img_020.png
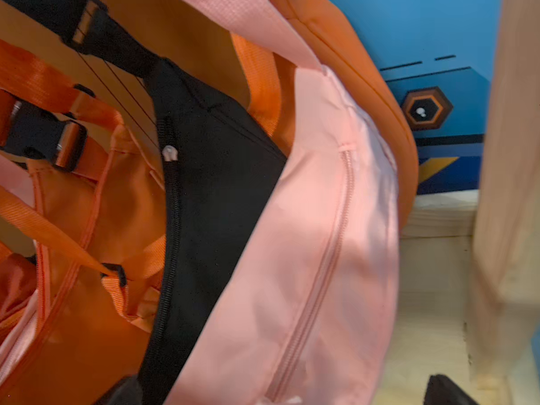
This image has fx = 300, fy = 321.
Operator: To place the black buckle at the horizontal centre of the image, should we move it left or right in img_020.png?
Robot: Right.
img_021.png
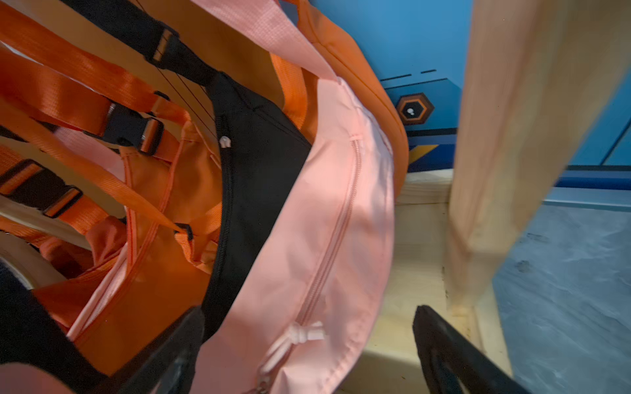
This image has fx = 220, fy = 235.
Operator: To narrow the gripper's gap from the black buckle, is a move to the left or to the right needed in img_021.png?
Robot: Left.
